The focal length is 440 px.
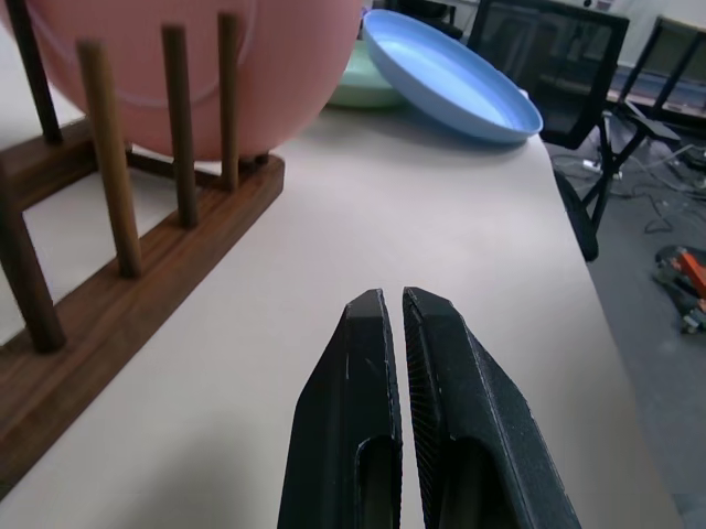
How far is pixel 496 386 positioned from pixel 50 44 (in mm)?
255

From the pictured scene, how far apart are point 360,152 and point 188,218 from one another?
18.0 centimetres

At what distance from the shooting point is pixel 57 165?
22.8 cm

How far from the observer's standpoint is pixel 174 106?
0.160 m

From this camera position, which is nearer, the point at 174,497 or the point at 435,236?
the point at 174,497

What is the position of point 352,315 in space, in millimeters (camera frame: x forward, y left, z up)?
(83, 0, -9)

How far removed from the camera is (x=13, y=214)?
0.104 meters

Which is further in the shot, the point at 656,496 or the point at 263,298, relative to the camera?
the point at 263,298

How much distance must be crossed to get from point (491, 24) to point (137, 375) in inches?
50.25

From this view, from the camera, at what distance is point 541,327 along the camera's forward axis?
0.680ft

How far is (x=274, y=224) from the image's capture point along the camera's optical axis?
0.240m

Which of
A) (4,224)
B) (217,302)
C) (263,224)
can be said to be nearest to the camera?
(4,224)

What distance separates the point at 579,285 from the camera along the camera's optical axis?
0.238 m

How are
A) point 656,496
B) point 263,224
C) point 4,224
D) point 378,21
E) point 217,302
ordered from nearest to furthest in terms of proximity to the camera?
1. point 4,224
2. point 656,496
3. point 217,302
4. point 263,224
5. point 378,21

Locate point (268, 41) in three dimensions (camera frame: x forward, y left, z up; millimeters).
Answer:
(191, 38, 100)

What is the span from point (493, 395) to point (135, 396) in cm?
12.8

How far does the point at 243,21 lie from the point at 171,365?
0.146m

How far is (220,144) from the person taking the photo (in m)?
0.225

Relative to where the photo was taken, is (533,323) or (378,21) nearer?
(533,323)

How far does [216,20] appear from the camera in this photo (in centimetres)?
18.6

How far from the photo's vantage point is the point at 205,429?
0.141 meters

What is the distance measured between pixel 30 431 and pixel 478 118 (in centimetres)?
35.3

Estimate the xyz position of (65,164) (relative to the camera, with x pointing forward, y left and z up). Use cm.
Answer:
(23.2, 15.7, 5.5)
